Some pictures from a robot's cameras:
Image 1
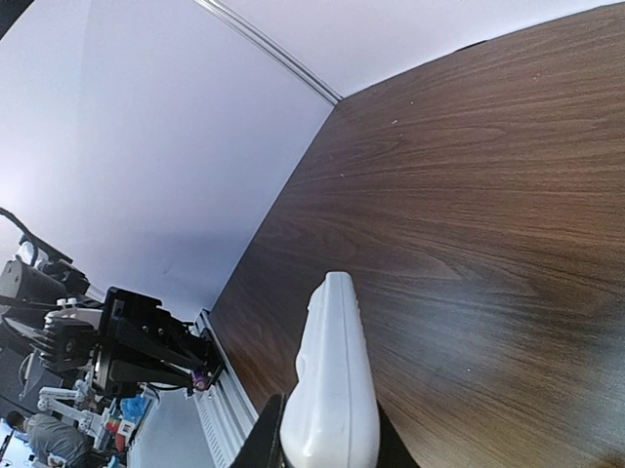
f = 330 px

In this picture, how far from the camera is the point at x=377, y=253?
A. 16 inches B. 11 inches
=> A.
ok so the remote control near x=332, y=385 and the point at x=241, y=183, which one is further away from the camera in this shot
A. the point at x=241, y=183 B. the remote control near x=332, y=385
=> A.
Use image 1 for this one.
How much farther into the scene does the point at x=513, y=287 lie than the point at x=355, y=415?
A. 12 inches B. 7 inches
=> B.
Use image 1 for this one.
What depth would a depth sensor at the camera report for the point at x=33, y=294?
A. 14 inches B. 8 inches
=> B.
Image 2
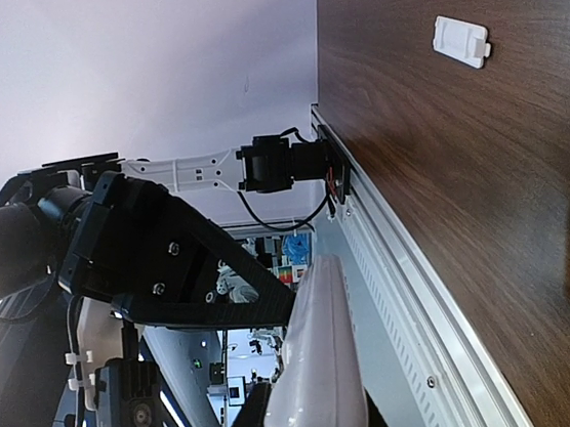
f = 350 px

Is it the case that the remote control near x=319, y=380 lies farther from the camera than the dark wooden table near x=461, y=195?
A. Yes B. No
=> B.
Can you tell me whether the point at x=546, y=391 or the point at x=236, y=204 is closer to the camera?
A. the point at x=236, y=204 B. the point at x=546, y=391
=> B.
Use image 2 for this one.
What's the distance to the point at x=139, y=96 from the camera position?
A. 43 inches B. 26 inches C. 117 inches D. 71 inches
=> B.
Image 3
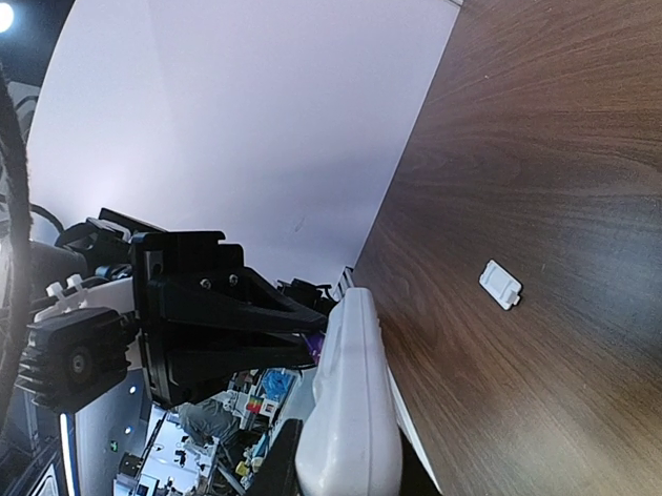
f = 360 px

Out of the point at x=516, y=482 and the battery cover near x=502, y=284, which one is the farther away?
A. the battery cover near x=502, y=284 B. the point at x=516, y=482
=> A.
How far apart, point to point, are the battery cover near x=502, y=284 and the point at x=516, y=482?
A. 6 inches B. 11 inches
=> A.
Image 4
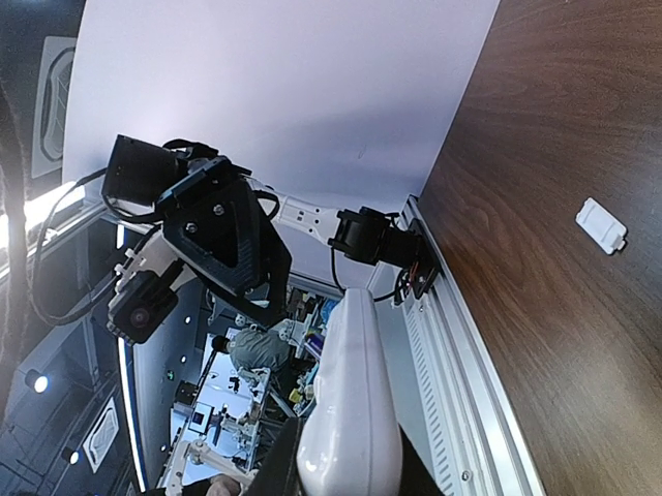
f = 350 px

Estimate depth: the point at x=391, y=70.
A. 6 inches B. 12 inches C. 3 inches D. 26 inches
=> D.
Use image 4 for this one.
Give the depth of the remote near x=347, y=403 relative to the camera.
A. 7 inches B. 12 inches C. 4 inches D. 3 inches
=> D.
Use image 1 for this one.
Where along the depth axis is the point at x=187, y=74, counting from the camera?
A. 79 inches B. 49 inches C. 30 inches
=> C.
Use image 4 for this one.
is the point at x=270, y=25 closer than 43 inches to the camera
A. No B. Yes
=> B.
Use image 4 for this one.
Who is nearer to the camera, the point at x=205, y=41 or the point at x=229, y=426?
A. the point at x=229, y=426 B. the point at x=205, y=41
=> B.
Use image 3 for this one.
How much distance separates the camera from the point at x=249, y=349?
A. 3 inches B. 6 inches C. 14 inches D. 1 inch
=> B.
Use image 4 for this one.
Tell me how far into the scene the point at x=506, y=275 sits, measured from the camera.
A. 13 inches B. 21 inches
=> A.
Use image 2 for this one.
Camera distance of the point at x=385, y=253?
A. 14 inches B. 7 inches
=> A.
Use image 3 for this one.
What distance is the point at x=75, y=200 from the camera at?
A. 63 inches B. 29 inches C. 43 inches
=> B.
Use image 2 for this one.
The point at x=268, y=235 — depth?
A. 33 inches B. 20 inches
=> A.
